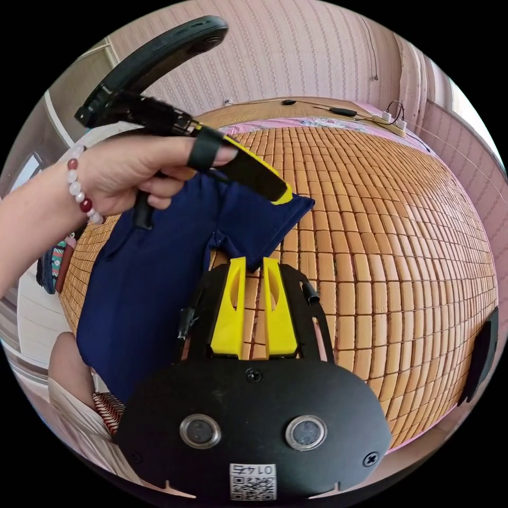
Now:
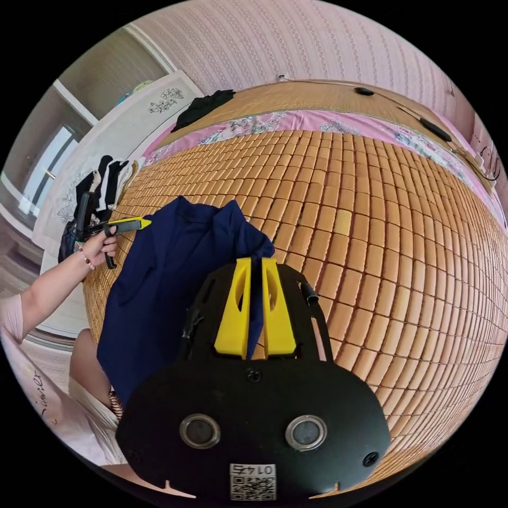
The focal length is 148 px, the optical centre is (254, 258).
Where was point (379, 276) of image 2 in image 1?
[282, 170]
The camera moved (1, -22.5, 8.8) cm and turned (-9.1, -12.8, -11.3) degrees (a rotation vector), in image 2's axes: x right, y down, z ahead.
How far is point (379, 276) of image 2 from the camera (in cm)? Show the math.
Match in image 1: (282, 170)
Lens distortion: too large to triangulate
Depth ≈ 13.4 cm
